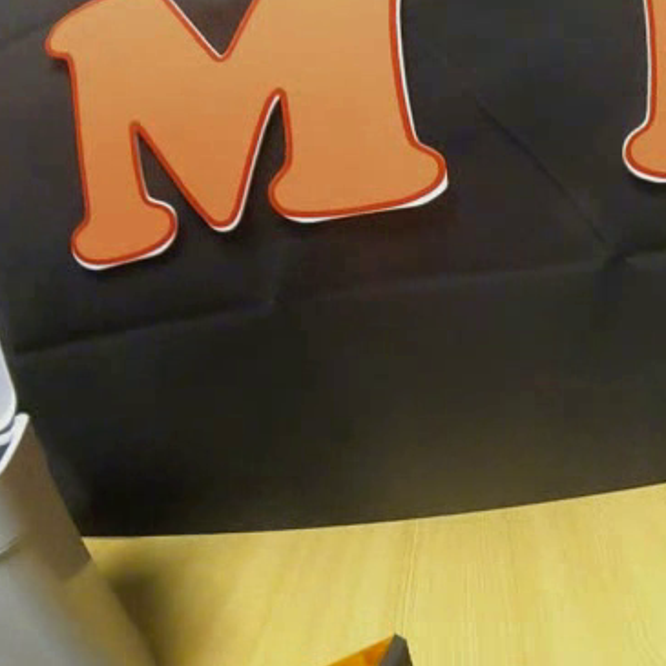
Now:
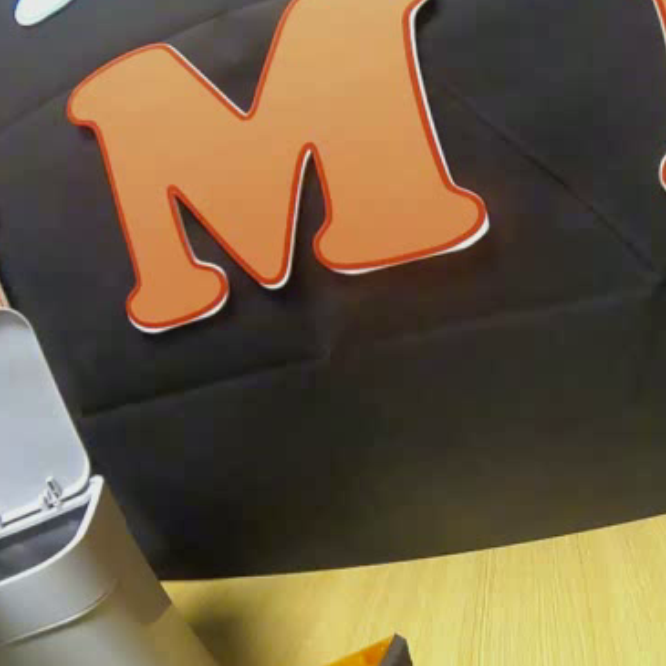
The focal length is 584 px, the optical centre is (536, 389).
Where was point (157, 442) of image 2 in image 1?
[90, 385]
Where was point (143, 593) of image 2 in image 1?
[60, 543]
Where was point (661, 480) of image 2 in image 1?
[593, 460]
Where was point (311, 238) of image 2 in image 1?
[267, 182]
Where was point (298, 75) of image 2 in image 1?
[279, 22]
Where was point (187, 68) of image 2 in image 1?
[170, 8]
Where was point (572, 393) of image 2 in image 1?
[511, 363]
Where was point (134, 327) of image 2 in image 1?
[77, 263]
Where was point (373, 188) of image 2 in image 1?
[336, 138]
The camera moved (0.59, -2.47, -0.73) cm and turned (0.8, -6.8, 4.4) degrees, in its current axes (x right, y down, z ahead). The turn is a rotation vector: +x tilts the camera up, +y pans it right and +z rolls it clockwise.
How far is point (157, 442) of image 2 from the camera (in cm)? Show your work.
Match in image 1: (90, 385)
Lens distortion: too large to triangulate
Depth ≈ 54.1 cm
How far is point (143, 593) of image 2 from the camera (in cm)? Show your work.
Match in image 1: (60, 543)
Lens distortion: too large to triangulate
Depth ≈ 33.6 cm
